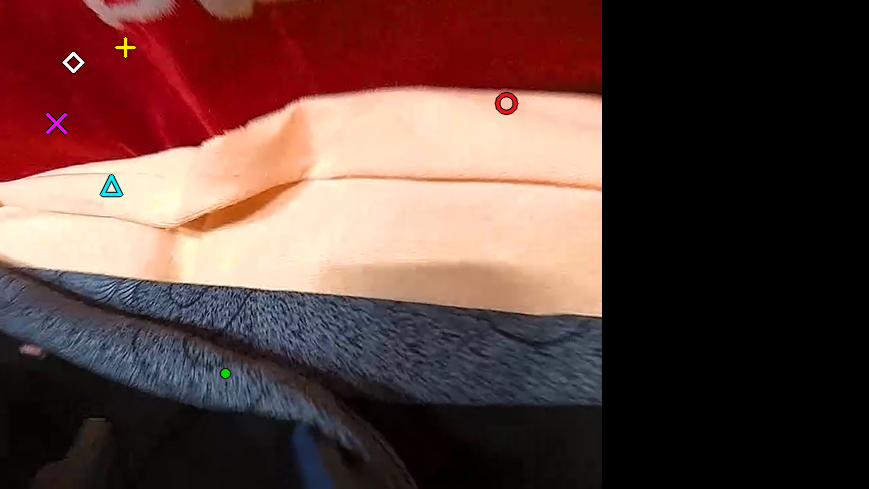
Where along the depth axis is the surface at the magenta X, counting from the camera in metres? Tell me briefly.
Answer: 0.229m.
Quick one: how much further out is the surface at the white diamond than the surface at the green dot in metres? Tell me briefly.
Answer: Approximately 0.052m.
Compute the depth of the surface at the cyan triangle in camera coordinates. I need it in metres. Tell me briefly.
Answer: Around 0.243m.
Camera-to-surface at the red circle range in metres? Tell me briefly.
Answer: Roughly 0.164m from the viewpoint.
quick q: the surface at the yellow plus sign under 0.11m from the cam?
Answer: No
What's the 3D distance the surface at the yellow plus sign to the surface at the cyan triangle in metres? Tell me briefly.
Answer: ~0.098m
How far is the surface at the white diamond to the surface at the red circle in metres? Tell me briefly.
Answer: They're about 0.213m apart.
